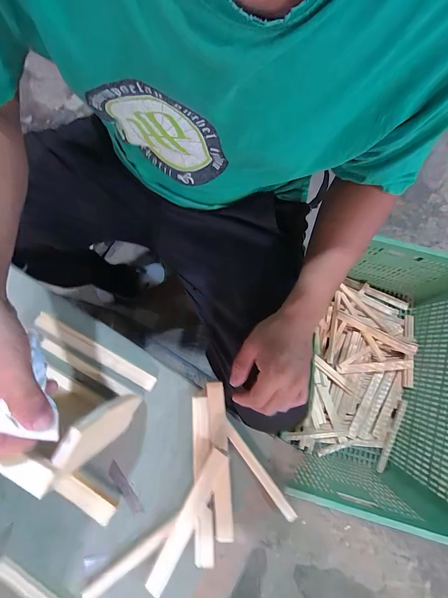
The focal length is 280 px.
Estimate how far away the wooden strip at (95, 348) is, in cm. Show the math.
Edges: (36, 318), (154, 386)
True size ≈ 22.5 cm
Size in pixels = √((154 - 36)² + (386 - 318)²) = 136 px
Distance = focal length × true size / size in pixels = 280 × 22.5 / 136 = 46.3 cm
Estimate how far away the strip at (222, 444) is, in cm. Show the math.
Edges: (215, 382), (225, 543)
True size ≈ 24.1 cm
Size in pixels = √((225 - 215)² + (543 - 382)²) = 161 px
Distance = focal length × true size / size in pixels = 280 × 24.1 / 161 = 41.9 cm
